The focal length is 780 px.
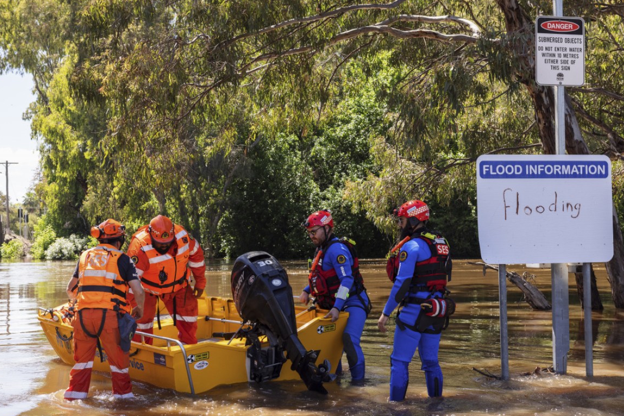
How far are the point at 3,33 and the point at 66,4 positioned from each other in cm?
1021

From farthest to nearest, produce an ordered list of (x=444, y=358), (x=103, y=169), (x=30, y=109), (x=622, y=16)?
(x=30, y=109) → (x=103, y=169) → (x=622, y=16) → (x=444, y=358)

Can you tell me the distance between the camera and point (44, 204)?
56.3m

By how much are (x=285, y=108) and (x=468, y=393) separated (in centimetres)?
1040

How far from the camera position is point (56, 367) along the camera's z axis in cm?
997

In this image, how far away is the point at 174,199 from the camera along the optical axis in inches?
1604

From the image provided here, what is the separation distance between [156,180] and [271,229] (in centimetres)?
2966

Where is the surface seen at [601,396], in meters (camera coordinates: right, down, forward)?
(2.76, 1.80, 7.34)

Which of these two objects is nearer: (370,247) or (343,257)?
(343,257)

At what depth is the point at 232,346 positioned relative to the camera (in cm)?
800

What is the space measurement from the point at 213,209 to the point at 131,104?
29.7 meters

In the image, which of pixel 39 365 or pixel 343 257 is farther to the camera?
pixel 39 365

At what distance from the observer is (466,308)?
16.4 m

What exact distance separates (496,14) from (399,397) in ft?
40.4

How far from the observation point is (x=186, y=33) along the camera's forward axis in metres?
13.8

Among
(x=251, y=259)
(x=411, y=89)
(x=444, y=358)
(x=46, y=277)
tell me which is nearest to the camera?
(x=251, y=259)

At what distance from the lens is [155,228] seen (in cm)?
867

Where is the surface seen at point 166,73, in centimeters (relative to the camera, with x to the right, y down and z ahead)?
(-247, -229, 1327)

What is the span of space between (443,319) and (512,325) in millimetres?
6804

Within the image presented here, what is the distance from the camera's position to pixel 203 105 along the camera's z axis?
48.0 ft

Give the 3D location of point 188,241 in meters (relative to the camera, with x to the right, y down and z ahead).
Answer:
(-1.44, 0.40, 9.07)

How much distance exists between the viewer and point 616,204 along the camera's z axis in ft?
73.9

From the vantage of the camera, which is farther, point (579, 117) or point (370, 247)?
point (370, 247)
